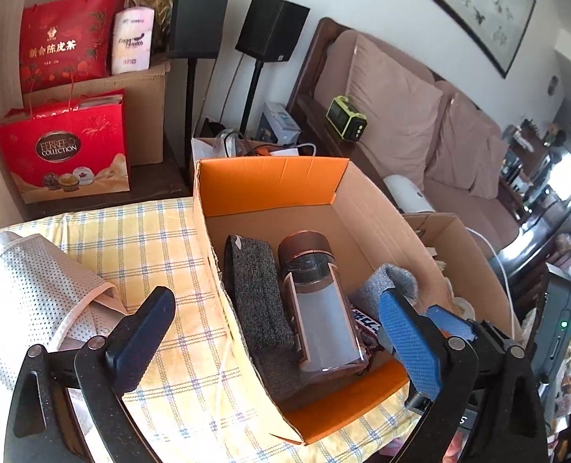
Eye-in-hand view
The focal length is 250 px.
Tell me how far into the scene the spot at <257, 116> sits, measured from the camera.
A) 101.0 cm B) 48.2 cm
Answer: A)
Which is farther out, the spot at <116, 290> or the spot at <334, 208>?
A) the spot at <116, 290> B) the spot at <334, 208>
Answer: B)
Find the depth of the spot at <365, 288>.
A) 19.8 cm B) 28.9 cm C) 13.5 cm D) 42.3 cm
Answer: B)
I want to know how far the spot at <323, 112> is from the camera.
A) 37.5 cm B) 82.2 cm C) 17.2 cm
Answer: B)
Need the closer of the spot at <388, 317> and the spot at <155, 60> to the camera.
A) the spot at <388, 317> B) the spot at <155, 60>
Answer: A)
